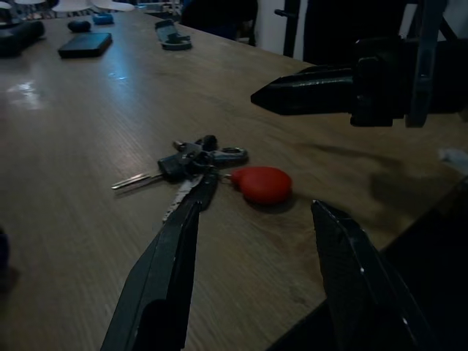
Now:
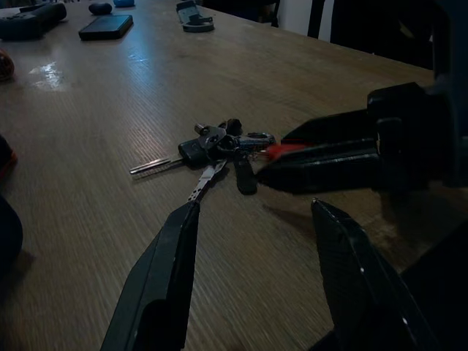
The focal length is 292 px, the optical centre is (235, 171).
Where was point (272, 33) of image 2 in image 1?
[248, 51]
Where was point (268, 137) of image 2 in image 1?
[242, 152]
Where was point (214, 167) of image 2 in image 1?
[191, 181]
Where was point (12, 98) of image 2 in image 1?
out of view
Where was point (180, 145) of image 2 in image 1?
[159, 161]
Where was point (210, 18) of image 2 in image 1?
[188, 37]
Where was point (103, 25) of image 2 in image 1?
[82, 43]
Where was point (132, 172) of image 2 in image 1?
[114, 188]
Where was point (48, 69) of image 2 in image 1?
[27, 87]
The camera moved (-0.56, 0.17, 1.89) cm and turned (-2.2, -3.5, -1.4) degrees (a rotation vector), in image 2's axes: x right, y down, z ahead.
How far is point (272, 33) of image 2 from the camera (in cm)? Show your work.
In image 1: (248, 51)
Lens distortion: small
Corrected for the turn = (248, 51) rotated by (2.2, 3.5, 1.4) degrees = (269, 38)
Shift in y = 38 - 33 = 5 px, too small to triangulate
Depth by eye ≈ 59.1 cm
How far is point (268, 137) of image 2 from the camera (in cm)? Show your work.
In image 1: (242, 152)
Lens distortion: small
Corrected for the turn = (242, 152) rotated by (2.2, 3.5, 1.4) degrees = (261, 141)
Shift in x = 261 - 268 = -7 px, too small to triangulate
Depth by eye ≈ 26.3 cm
